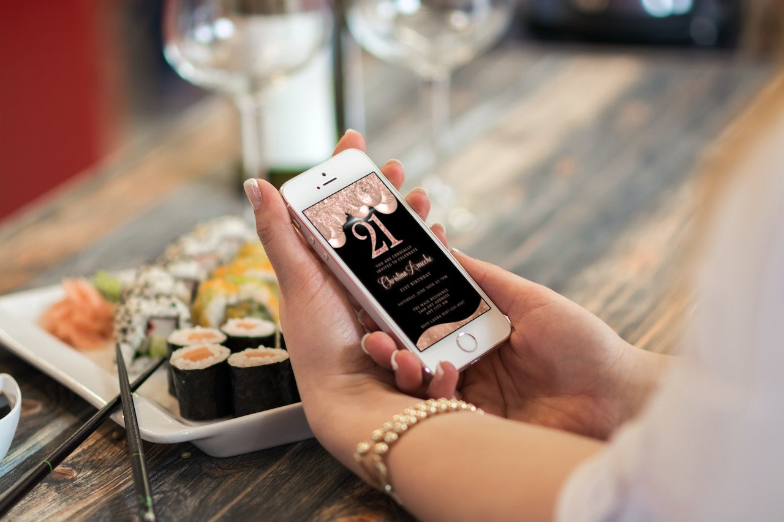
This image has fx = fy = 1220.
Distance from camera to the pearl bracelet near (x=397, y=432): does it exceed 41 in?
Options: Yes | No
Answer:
No
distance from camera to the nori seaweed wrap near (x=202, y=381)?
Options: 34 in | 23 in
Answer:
23 in
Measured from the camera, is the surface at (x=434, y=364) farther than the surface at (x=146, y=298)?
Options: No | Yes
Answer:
No
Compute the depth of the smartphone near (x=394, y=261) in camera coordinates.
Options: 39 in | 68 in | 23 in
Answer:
23 in
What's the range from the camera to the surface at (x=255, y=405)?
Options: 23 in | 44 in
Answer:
23 in
